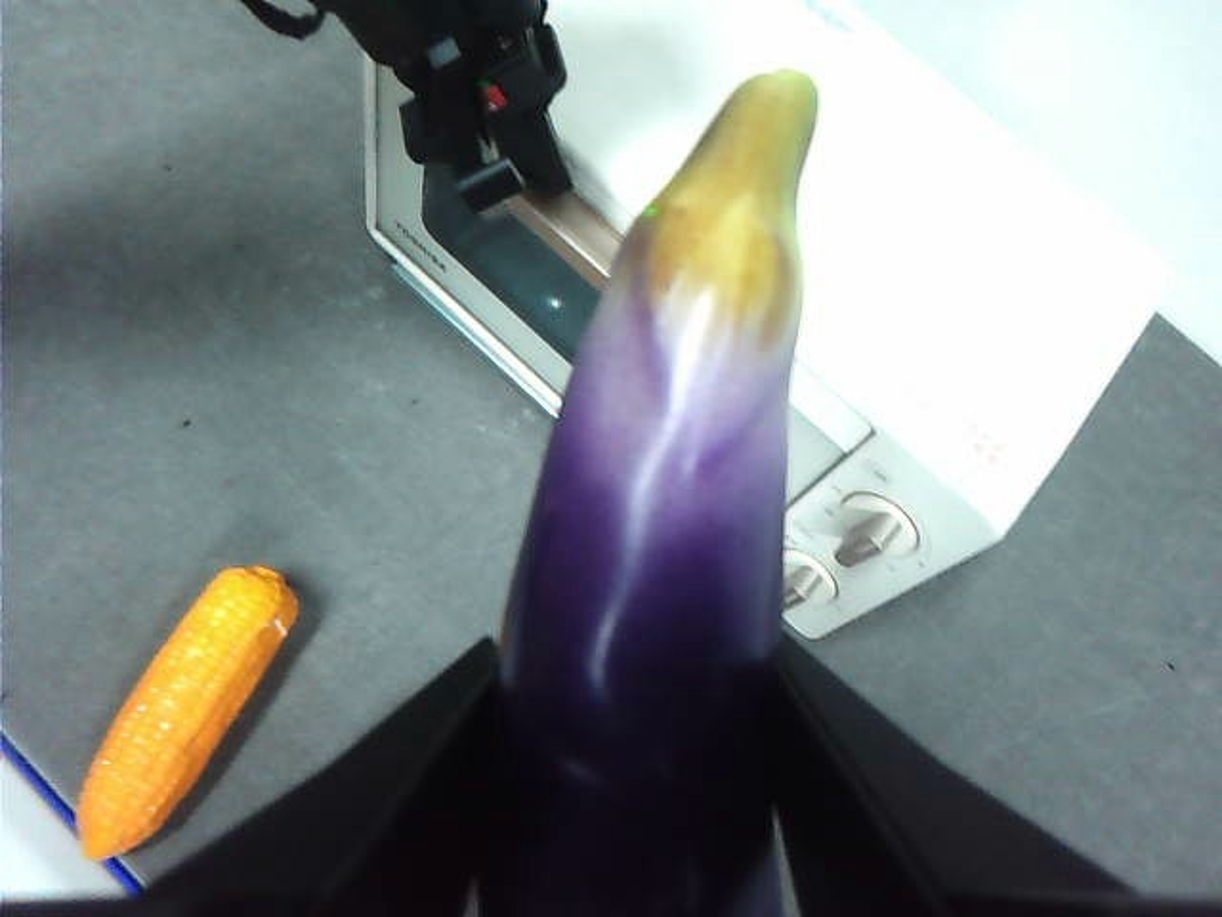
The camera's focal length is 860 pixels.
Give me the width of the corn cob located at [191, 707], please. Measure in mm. 45 mm wide.
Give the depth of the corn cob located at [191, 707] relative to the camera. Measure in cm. Close to 38.6 cm.
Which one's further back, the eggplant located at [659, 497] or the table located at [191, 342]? The farther one is the table.
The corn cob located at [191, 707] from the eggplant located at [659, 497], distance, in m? That's roughly 0.373 m.
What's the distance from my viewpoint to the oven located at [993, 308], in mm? It's about 387 mm away.
